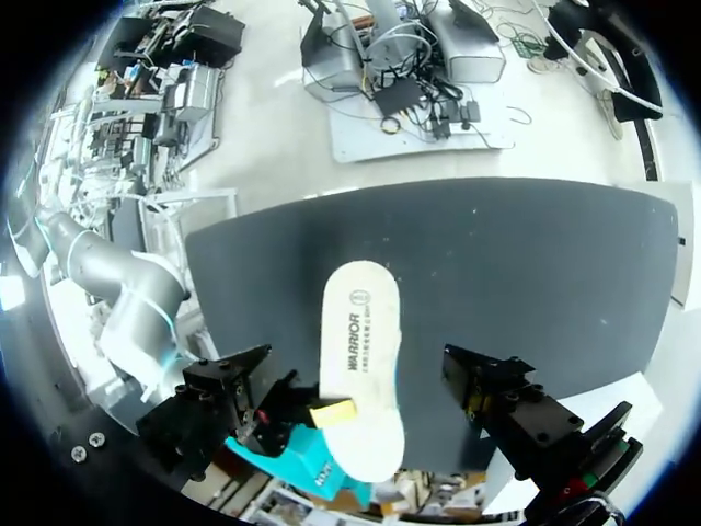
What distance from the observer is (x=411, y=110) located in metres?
0.780

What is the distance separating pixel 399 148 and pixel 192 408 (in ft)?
3.293

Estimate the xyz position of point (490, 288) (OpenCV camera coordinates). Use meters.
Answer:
(0.179, 0.026, 0.276)

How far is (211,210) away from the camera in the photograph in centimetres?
144.7

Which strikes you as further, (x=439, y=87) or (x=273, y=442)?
(x=439, y=87)

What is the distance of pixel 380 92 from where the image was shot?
2.495 feet

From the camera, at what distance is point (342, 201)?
0.322 m

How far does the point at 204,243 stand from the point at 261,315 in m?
0.236

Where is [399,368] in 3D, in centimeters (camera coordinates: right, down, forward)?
(7.1, 16.8, 36.4)

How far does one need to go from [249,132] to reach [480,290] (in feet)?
5.064

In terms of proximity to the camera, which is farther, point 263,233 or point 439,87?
point 439,87

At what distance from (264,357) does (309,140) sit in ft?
4.011

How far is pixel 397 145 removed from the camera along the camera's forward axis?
2.815ft

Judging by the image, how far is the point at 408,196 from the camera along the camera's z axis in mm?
286

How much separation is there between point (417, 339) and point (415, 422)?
0.213m

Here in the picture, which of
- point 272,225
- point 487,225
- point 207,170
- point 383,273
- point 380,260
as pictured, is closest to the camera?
point 383,273

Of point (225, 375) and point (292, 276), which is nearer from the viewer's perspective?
point (225, 375)

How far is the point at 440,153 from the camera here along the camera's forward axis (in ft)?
2.848

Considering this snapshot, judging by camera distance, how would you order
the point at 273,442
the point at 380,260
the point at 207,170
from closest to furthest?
the point at 273,442
the point at 380,260
the point at 207,170

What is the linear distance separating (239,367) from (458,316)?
29.7cm

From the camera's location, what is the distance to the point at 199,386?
0.061 meters

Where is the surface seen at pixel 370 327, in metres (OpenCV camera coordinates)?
(0.011, 0.047, 0.185)

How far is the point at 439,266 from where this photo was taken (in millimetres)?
295
